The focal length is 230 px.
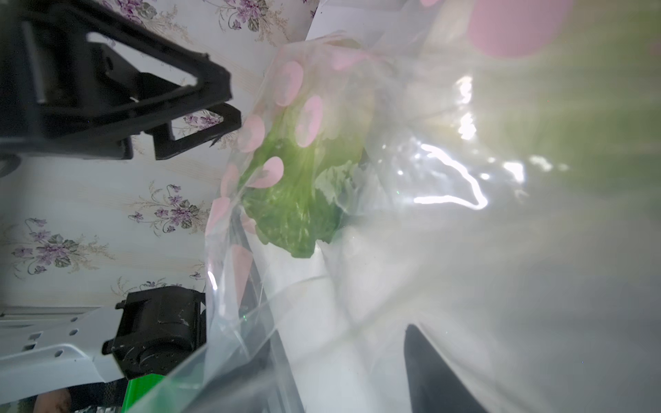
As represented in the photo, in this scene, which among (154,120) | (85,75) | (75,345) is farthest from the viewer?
(75,345)

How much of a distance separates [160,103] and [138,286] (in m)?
0.621

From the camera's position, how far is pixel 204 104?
13.2 centimetres

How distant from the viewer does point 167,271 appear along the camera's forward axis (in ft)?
1.903

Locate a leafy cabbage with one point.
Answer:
[296,193]

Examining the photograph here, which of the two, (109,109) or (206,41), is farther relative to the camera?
(206,41)

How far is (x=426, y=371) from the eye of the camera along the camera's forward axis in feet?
0.237

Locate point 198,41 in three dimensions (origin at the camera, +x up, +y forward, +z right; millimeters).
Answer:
(301, 457, -266)

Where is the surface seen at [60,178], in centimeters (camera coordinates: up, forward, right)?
(4.7, 43.0, -50.6)

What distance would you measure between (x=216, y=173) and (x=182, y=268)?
25.1 centimetres

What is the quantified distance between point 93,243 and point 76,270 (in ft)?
0.216

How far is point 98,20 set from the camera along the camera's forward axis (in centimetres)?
10.3

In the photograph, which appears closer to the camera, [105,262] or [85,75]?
[85,75]

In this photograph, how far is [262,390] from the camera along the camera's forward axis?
0.841 feet

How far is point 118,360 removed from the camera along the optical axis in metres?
0.236

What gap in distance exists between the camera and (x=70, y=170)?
0.433m

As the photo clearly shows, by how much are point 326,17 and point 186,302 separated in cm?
47.4

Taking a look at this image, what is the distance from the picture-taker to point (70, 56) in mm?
96
